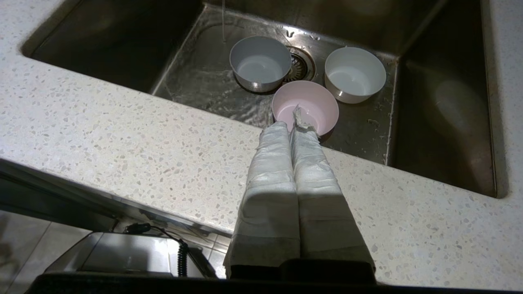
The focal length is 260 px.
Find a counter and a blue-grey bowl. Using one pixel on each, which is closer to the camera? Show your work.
Counter: at (122, 134), depth ≈ 23.3 cm
Blue-grey bowl: at (260, 62), depth ≈ 57.1 cm
Depths: 23.3 < 57.1
Closer to the camera: counter
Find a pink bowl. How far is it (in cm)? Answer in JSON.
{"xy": [312, 104], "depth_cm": 52.4}
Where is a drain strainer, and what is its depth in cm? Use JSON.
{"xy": [299, 68], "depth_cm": 57.0}
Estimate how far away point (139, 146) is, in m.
0.230
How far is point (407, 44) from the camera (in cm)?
56.4
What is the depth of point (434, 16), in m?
0.490
